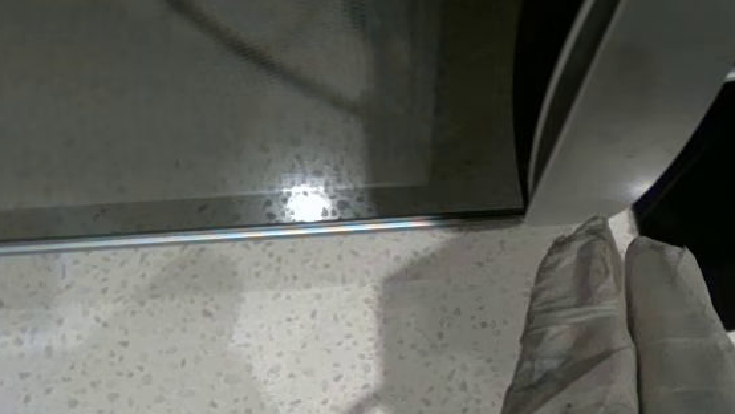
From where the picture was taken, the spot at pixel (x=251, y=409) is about 36.7 cm away.
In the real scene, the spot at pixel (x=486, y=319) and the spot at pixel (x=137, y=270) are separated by 14.8 cm, point to point.
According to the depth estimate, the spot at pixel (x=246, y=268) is 38.5 cm from the camera.
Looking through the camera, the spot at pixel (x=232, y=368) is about 37.2 cm away.
